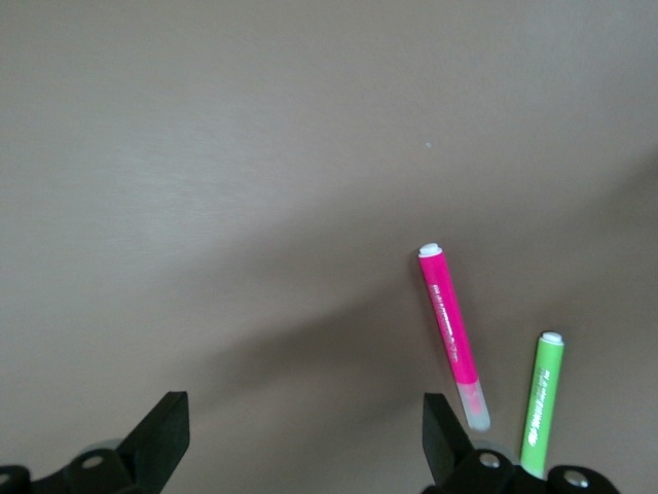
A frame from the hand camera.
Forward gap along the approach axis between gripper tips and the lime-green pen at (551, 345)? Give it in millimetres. ~107 mm
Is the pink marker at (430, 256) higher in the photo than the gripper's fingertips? yes
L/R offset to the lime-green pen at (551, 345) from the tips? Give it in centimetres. 16.1 cm to the right
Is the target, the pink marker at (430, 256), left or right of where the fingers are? right
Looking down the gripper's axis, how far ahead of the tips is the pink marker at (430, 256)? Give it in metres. ~0.094 m
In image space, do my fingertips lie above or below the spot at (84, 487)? above
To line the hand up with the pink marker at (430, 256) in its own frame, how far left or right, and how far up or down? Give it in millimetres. 72 mm to the right / 51 mm up
